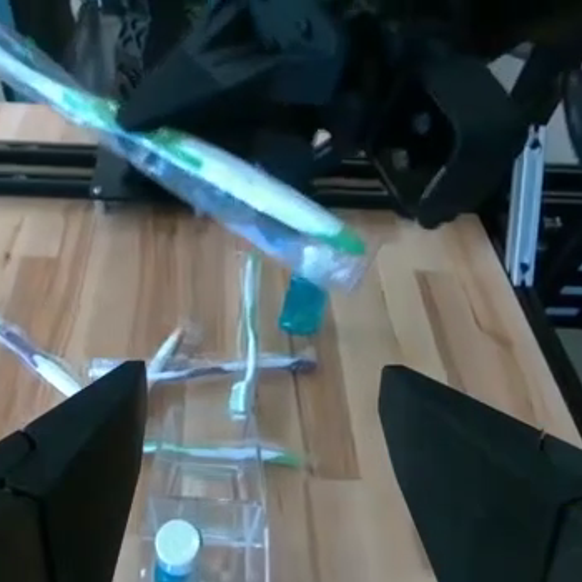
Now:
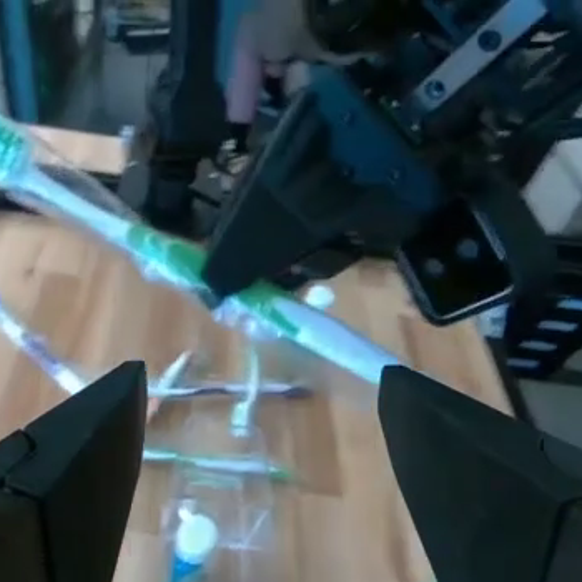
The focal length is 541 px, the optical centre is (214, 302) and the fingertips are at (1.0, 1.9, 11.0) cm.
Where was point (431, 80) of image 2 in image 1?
out of view
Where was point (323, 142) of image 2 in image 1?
[249, 20]
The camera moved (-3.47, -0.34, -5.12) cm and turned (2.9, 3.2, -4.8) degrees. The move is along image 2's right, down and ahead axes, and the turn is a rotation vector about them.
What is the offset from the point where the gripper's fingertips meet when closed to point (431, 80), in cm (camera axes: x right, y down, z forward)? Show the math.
Match in image 1: out of view, so can't triangulate
Depth ≈ 16.4 cm
Right of the camera = (x − centre x) × depth / focal length = (431 − 214) × 16.4 / 541 = 6.6 cm
Down from the camera = (y − centre y) × depth / focal length = (80 − 302) × 16.4 / 541 = -6.7 cm
Offset = (right, down, depth) − fingertips = (6.6, -6.7, 16.4) − (1.0, 1.9, 11.0) = (5.6, -8.6, 5.4) cm
If I closed now, would that point be between the fingertips? no
